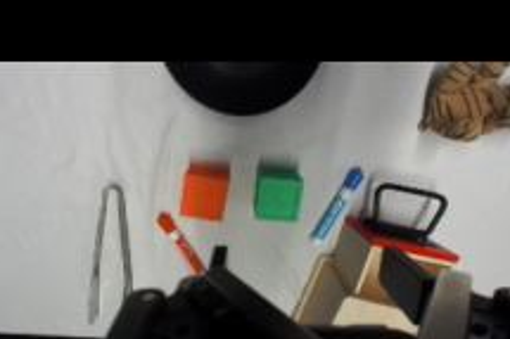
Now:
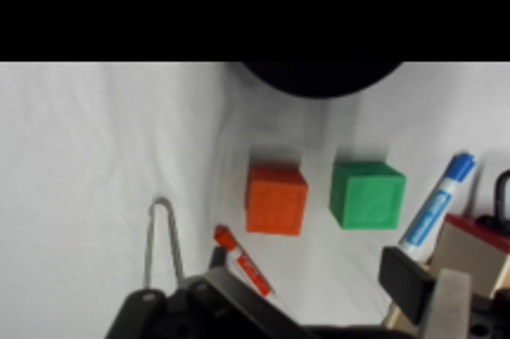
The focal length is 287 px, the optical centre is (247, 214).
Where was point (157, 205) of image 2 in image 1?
[110, 189]
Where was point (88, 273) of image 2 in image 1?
[45, 245]
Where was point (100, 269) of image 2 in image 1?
[56, 242]
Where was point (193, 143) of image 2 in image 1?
[143, 141]
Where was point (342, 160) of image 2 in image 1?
[263, 165]
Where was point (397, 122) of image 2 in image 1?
[306, 140]
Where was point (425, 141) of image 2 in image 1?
[328, 156]
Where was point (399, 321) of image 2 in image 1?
[309, 303]
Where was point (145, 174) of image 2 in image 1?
[102, 162]
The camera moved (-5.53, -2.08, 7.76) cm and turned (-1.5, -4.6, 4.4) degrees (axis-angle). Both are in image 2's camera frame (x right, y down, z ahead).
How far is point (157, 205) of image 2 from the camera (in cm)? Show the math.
Match in image 1: (110, 189)
Lens distortion: small
With the camera's turn undone = (110, 189) rotated by (1.5, 4.6, -4.4) degrees = (135, 192)
Shift in x = 135 - 157 = -22 px
Pixels from centre = 135 - 247 = -112 px
Depth = (focal length * move right - pixels from centre * move ahead) / shift = (287 * (-5.53) - (-112) * 7.76) / (-22) = (-1587.11 - (-869.12)) / (-22) = -717.99 / (-22) = 32.6 cm
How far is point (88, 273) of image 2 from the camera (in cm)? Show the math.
Match in image 1: (45, 245)
Lens distortion: small
With the camera's turn undone = (45, 245) rotated by (1.5, 4.6, -4.4) degrees = (81, 250)
Shift in y = 250 - 273 = -23 px
Pixels from centre = 250 - 214 = 36 px
Depth = (focal length * move down - pixels from centre * move ahead) / shift = (287 * (-2.08) - 36 * 7.76) / (-23) = (-596.96 - 279.36) / (-23) = -876.32 / (-23) = 38.1 cm
